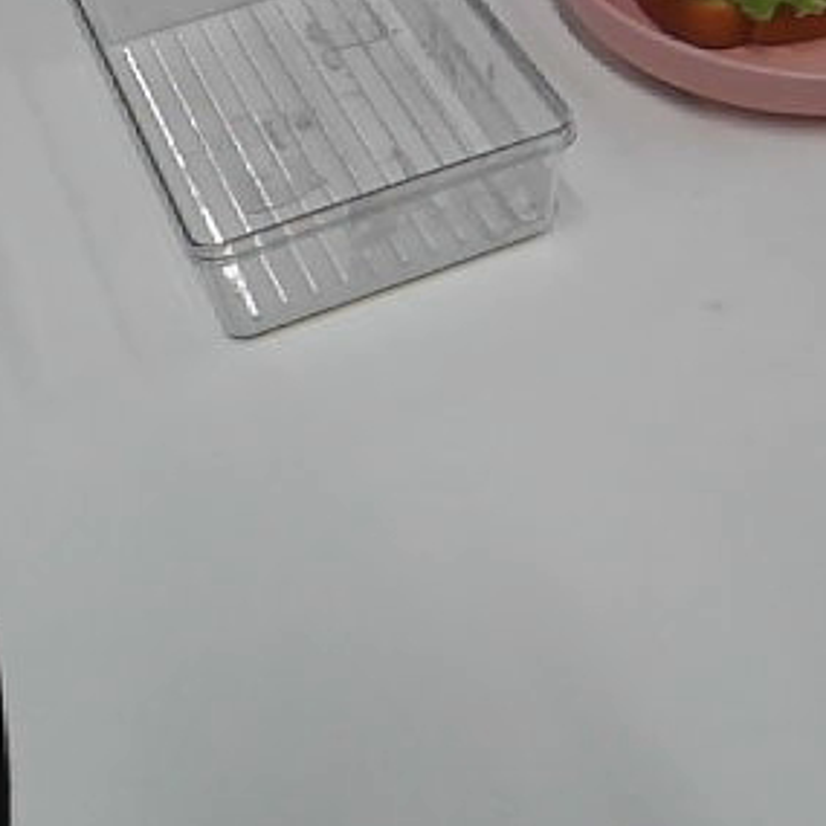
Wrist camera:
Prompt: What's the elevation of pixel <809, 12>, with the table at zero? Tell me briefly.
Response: Relative to the table, the height of pixel <809, 12> is 2.3 centimeters.

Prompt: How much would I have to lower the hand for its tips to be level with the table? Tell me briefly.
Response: To bring its tips level with the table, the hand must descend 24.3 centimeters.

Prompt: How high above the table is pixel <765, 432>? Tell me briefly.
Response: Measured up from the table, pixel <765, 432> is at 0.0 centimeters.

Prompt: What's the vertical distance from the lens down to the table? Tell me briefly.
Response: The lens's height over the table is 35.5 centimeters.

